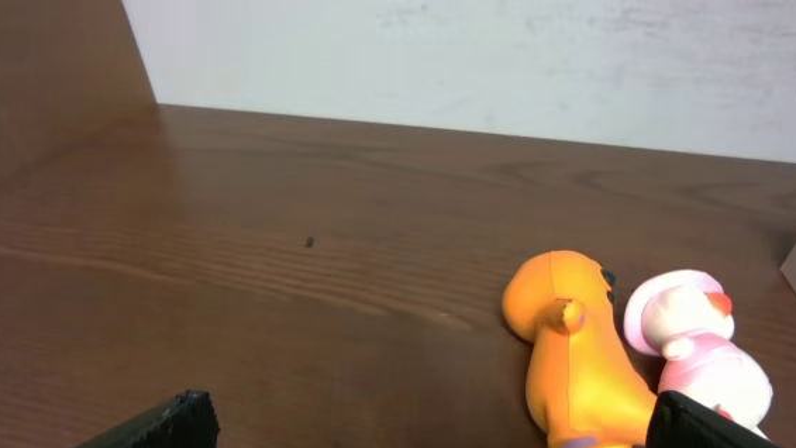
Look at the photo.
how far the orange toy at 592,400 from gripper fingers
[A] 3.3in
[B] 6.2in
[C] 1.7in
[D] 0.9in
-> B
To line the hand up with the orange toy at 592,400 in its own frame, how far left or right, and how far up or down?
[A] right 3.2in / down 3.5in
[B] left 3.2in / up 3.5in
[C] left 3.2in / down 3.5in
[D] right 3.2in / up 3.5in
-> A
